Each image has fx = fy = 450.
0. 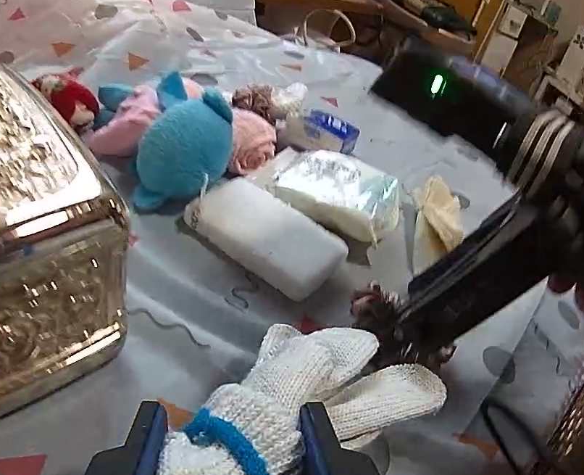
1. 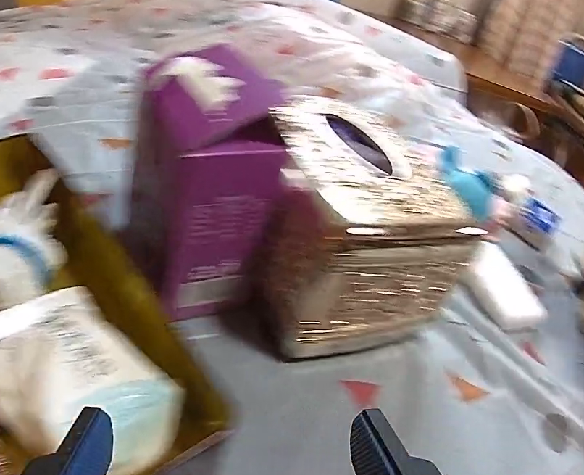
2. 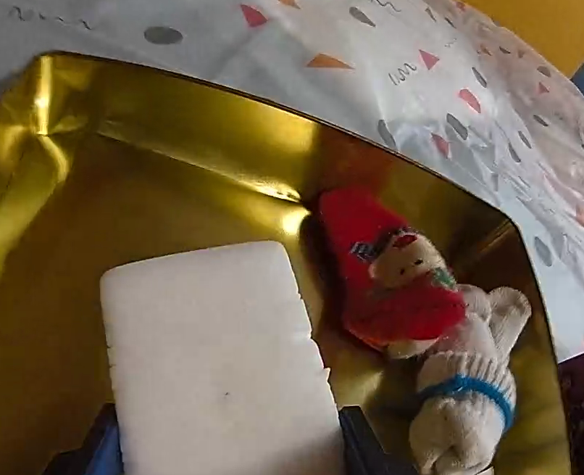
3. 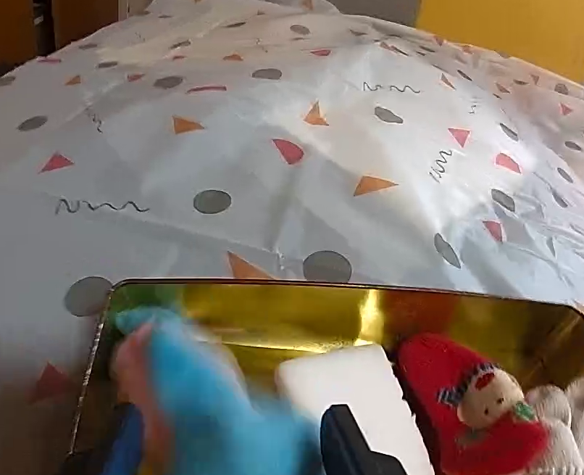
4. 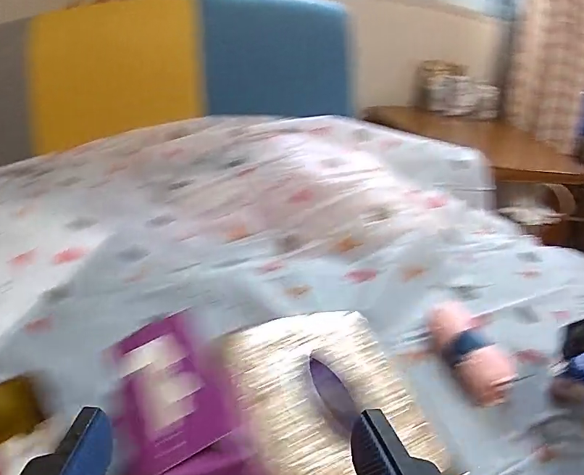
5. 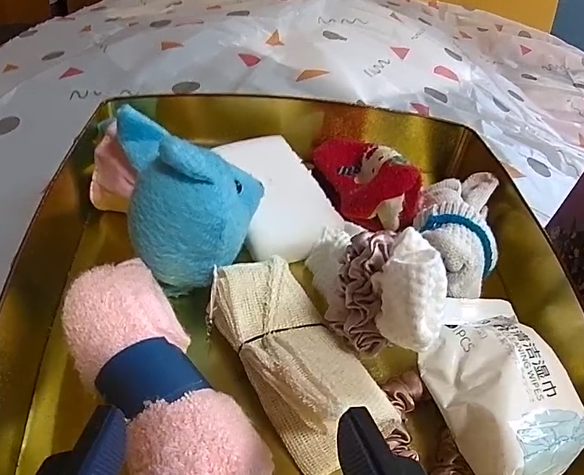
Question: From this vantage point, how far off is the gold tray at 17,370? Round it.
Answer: 16 centimeters

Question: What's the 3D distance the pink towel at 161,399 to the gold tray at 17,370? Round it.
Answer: 7 centimeters

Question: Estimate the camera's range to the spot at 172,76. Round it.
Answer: 43 centimeters

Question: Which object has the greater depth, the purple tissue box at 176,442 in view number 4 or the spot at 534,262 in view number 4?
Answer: The spot at 534,262 in view number 4

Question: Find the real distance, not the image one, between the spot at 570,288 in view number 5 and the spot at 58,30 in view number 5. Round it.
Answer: 69 centimeters

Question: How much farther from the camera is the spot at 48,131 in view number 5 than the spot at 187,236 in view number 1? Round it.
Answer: 13 centimeters

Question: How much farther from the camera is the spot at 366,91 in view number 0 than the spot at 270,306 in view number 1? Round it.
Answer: 32 centimeters

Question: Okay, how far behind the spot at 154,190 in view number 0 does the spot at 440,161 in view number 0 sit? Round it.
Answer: 20 centimeters

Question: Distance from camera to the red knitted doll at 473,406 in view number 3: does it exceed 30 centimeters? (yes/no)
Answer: No

